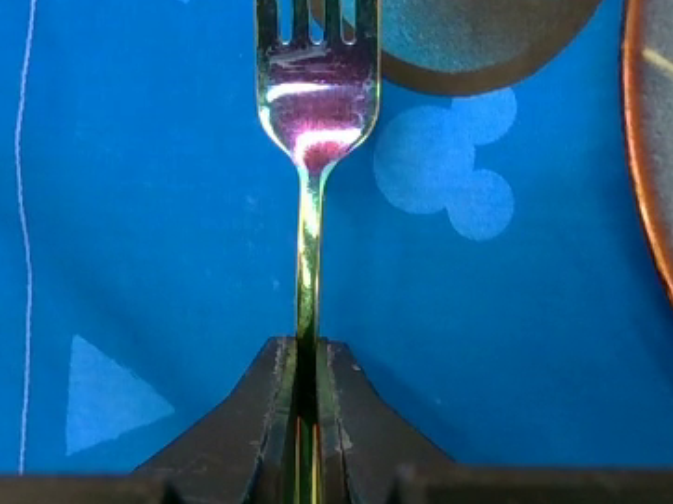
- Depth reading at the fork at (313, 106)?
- 14.2 centimeters.
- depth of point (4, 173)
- 19.6 centimeters.
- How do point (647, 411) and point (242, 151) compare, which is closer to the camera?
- Point (647, 411).
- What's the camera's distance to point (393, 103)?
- 16.8 centimeters.
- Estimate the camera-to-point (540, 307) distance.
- 15.9 centimeters.
